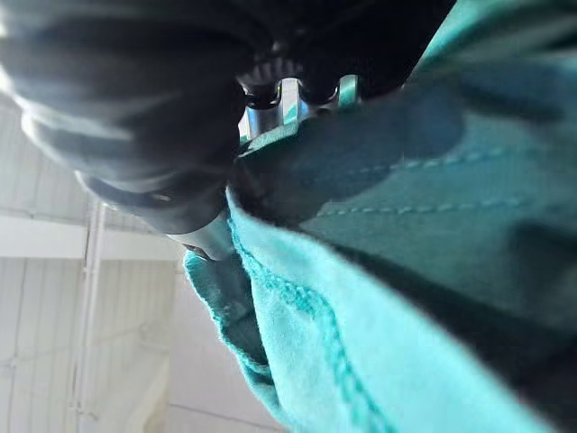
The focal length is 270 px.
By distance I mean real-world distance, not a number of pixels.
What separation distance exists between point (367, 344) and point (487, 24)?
80mm

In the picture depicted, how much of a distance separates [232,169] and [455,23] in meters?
0.069

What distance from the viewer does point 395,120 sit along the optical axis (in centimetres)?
7.2

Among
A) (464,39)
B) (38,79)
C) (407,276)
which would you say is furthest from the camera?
(464,39)

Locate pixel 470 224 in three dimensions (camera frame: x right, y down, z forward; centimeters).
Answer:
(3.7, -0.1, 5.3)

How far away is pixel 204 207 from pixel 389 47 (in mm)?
58

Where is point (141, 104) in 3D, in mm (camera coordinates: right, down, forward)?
(-23, -20, 45)

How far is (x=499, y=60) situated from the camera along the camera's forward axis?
6.2 cm

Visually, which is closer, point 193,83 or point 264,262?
point 193,83

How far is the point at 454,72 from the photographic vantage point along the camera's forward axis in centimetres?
6.9

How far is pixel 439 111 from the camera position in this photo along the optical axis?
2.69 inches

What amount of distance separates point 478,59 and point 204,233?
0.290 ft

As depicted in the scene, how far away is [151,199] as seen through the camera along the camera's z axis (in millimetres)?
60

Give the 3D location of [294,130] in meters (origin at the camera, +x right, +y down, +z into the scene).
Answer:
(0.004, -0.030, 0.084)

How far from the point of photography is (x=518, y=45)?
0.200ft

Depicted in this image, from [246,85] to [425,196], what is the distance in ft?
0.186

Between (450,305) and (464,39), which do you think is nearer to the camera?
(450,305)

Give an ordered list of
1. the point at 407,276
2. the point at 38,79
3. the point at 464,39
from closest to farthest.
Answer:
the point at 38,79, the point at 407,276, the point at 464,39

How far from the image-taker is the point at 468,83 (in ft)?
0.217

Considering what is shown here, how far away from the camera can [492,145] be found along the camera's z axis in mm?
60

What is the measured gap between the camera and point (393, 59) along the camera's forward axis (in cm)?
6.8
